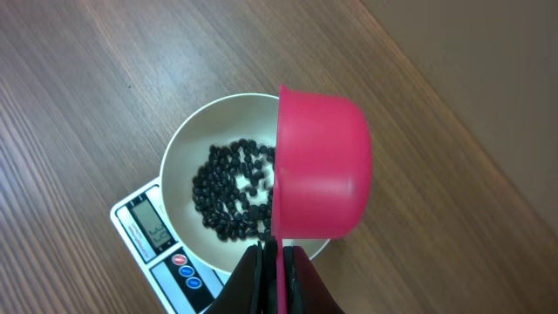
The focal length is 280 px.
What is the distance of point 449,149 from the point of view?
420mm

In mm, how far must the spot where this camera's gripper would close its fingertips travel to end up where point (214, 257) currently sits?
178

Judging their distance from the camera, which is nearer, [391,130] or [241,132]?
[241,132]

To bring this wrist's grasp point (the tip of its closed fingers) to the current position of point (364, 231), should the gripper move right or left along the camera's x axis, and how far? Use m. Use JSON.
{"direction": "right", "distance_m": 0.114}

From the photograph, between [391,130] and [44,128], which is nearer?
[44,128]

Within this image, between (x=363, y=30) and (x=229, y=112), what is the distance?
0.971 feet

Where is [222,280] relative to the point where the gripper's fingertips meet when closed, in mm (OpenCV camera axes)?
(-57, 97, 205)

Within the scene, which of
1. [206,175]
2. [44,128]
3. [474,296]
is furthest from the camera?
[474,296]

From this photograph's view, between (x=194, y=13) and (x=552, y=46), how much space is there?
1.439 ft

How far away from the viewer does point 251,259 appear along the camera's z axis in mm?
81

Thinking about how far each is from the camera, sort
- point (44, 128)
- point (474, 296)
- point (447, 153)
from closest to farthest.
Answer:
point (44, 128) < point (474, 296) < point (447, 153)

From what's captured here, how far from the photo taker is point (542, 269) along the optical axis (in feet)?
1.289

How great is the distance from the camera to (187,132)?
26.2cm

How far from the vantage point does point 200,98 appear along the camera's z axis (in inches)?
14.79

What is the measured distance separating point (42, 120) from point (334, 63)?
392 mm

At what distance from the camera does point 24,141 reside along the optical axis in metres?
0.326

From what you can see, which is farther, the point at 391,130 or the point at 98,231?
the point at 391,130

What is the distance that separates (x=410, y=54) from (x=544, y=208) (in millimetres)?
298

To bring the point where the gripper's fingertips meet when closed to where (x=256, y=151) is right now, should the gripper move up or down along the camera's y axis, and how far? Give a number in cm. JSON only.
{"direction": "up", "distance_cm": 4.1}

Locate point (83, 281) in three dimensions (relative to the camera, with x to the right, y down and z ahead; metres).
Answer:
(-0.206, 0.134, 0.299)

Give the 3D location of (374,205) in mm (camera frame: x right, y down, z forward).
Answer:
(131, 65, 377)

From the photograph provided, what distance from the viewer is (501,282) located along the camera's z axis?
378 millimetres

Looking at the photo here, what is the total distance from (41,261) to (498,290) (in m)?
0.557

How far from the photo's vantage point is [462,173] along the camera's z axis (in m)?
0.413

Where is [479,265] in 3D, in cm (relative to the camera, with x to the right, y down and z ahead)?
(27.5, 14.8, 37.9)

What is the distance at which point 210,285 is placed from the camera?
0.298 metres

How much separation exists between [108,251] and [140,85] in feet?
0.674
